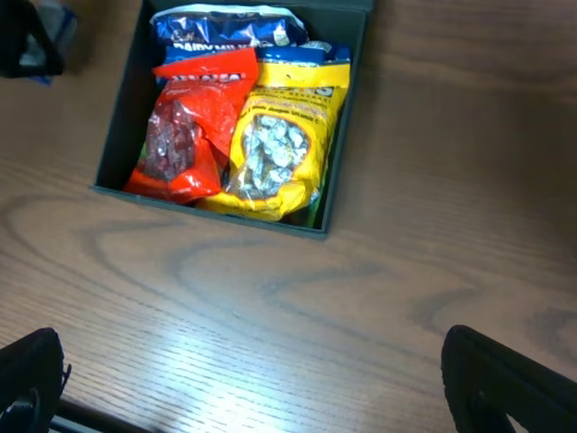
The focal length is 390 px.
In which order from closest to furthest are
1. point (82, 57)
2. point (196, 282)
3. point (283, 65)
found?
point (283, 65) → point (196, 282) → point (82, 57)

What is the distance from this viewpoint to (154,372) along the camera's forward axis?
36.7 cm

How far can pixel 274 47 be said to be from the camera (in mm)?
340

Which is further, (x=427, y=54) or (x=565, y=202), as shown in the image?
(x=427, y=54)

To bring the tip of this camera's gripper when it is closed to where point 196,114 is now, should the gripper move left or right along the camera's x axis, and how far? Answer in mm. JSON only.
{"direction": "left", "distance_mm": 69}

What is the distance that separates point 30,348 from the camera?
0.078m

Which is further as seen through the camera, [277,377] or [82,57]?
[82,57]

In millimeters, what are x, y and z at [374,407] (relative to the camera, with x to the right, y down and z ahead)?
(74, 167, 351)

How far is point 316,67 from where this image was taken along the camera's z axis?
1.104ft

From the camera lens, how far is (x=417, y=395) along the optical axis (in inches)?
13.79

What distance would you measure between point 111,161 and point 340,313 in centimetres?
25.0

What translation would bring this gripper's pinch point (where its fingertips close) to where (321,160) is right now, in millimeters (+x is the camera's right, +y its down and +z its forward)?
(37, -81, 234)

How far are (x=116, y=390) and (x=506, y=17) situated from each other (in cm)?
51.7

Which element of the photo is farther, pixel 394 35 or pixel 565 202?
pixel 394 35

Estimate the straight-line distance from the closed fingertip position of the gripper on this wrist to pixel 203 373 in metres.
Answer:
0.301

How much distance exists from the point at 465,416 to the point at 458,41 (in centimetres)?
38.3

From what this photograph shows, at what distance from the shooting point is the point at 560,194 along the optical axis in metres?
0.363

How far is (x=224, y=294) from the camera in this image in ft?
1.220

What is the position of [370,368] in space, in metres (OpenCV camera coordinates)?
(0.072, 0.135, 0.355)

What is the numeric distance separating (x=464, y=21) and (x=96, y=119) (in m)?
0.384

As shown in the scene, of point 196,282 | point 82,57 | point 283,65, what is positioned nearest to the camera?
point 283,65

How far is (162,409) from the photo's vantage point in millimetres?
362

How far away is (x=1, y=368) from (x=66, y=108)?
417 millimetres

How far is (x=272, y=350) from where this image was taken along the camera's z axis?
14.27 inches

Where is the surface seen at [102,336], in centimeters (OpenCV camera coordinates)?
(-18.7, 12.1, 37.4)

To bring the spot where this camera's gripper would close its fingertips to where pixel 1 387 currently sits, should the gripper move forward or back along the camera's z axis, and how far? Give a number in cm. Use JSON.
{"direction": "back", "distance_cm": 2.6}

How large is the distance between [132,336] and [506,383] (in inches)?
14.37
